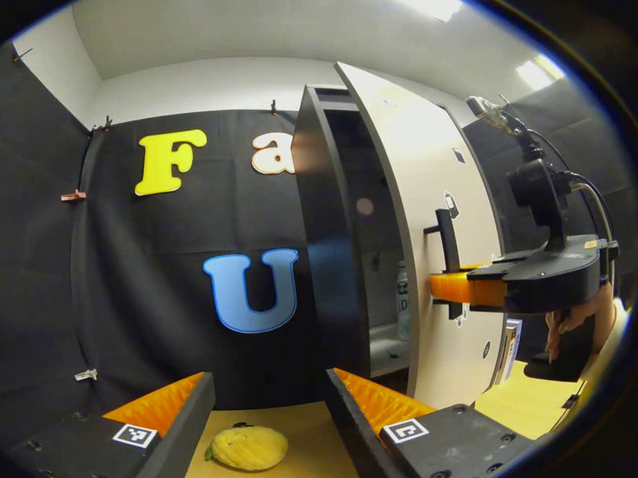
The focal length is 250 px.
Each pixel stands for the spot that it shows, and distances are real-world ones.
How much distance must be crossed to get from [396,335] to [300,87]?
1322mm

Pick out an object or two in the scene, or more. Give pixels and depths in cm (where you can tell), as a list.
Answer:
- clear bottle (404, 301)
- book (507, 350)
- tall cabinet (328, 230): 49.0 cm

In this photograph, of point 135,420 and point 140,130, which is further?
point 140,130

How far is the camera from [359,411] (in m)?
0.087

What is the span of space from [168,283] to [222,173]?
48.0 centimetres

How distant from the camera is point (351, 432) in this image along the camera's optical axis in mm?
77

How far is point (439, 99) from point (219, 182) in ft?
5.554

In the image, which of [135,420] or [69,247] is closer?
[135,420]

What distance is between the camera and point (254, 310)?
74.4 centimetres

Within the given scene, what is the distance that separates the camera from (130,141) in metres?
0.716

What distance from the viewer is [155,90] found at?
834 millimetres

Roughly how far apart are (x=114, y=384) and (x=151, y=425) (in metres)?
0.900

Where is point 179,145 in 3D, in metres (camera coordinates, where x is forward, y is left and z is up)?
(0.797, 0.516, 0.431)

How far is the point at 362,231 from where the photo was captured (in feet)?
2.375

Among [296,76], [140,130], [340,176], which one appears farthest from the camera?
[296,76]

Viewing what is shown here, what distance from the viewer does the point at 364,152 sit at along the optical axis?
786 millimetres

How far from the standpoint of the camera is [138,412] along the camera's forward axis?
2.43 inches

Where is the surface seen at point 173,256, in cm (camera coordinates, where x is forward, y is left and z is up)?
(70.0, 46.3, -5.8)
